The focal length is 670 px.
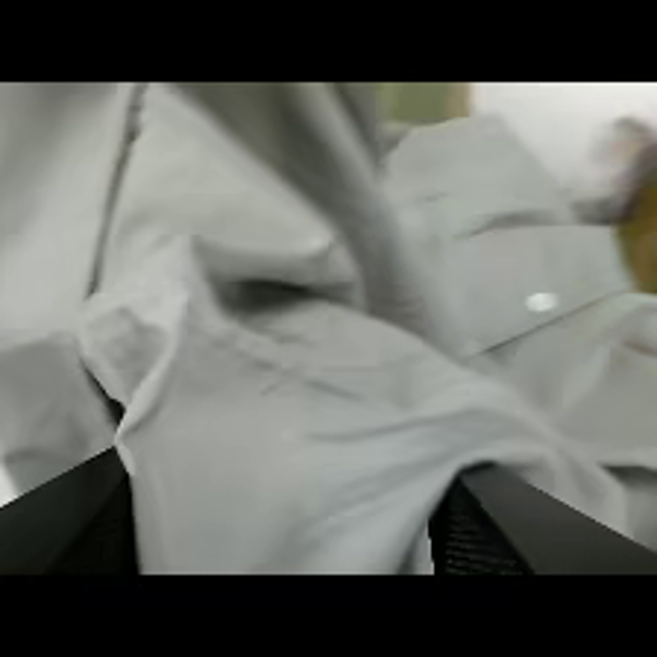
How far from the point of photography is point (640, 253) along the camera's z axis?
15.80 inches

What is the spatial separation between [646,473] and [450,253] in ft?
0.567

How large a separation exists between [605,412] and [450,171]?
20.2 cm

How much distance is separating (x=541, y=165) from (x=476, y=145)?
0.047 meters

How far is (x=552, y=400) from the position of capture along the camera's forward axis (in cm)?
36.5

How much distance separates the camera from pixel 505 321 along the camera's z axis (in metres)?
0.393

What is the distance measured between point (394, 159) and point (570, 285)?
6.41 inches

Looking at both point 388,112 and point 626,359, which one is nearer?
point 626,359

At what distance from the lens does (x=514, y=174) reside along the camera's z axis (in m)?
0.453

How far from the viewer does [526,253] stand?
16.29 inches

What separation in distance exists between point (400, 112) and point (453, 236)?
139 mm

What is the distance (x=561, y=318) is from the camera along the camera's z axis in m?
0.386

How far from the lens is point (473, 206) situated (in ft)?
1.452

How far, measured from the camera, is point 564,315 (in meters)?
0.386

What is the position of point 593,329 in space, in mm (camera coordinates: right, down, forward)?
(174, -20, 379)

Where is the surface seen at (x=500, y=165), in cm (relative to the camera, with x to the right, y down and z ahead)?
(14.7, -13.6, 46.0)

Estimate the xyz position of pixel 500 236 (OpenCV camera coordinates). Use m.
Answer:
(0.136, -0.082, 0.426)

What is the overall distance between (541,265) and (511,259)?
0.057 feet

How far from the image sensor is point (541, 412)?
362 mm
